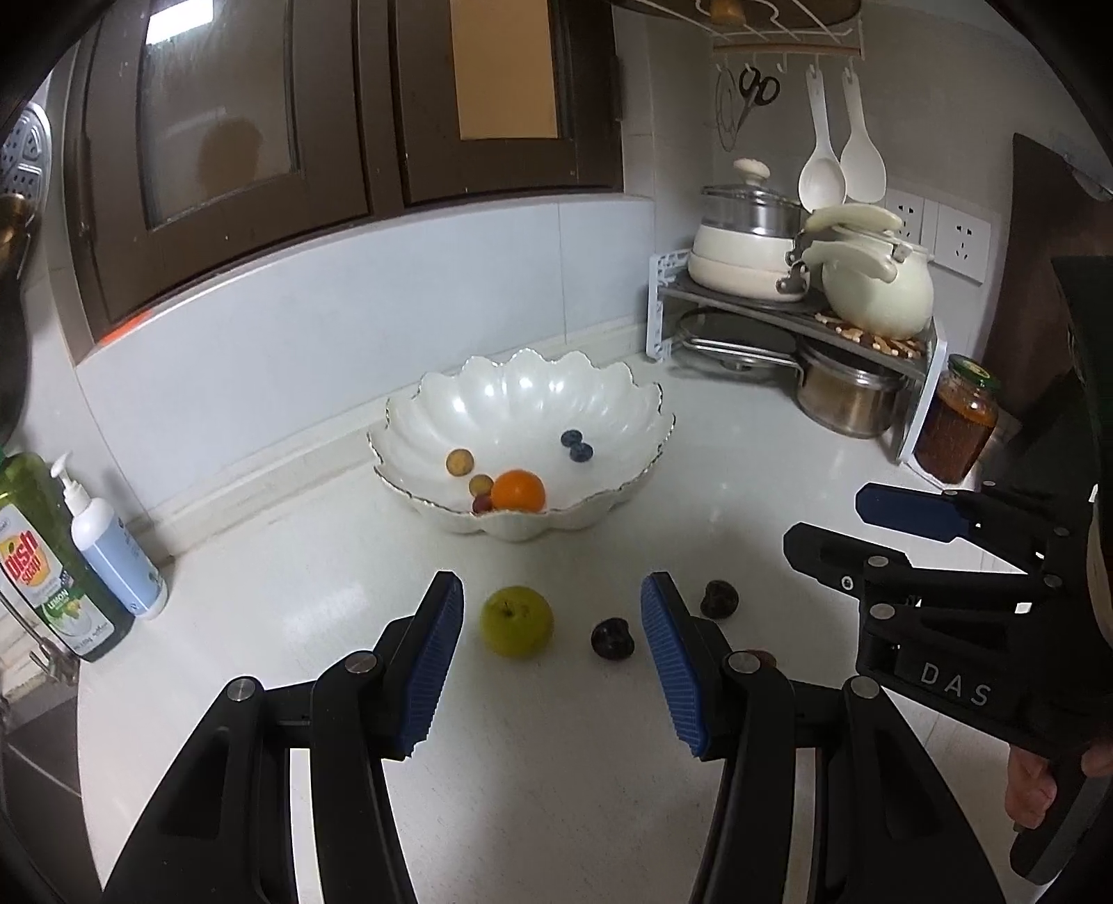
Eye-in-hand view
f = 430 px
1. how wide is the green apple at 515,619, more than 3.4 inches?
Nope.
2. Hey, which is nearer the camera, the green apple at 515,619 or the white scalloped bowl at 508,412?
The green apple.
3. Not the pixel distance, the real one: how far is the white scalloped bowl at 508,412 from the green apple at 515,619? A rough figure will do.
30 centimeters.
